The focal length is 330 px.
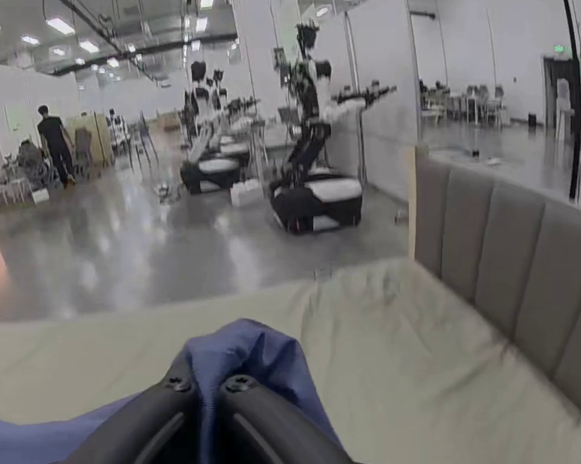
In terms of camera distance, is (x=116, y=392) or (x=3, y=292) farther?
(x=3, y=292)

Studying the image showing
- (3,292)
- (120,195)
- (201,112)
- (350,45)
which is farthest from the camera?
(120,195)

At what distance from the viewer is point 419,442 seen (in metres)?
0.514

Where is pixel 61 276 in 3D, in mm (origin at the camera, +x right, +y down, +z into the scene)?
(-1807, 372, 2198)

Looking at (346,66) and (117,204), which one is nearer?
(346,66)

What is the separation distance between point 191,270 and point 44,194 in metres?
4.460

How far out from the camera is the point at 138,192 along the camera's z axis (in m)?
4.391

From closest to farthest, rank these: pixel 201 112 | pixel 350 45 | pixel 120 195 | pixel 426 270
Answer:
pixel 426 270
pixel 350 45
pixel 201 112
pixel 120 195

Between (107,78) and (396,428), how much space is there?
28.447 ft

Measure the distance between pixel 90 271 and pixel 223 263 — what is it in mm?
1087

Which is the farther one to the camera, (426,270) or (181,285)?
(181,285)

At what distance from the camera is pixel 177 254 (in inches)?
96.96

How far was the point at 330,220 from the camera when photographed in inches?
100.41

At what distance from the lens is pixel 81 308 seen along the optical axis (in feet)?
5.906

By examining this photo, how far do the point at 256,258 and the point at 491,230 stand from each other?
173.8 cm

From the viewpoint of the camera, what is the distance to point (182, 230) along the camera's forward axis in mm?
2912

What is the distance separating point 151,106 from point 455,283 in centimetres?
787.0

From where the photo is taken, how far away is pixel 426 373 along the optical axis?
665 millimetres

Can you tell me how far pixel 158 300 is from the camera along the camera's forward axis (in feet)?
6.181

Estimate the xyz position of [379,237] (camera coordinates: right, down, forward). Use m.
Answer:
(0.663, 0.041, 2.435)

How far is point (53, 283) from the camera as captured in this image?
6.849 feet

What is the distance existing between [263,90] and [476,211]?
18.074 feet

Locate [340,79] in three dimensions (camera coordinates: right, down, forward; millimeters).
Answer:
(610, -1626, 3377)
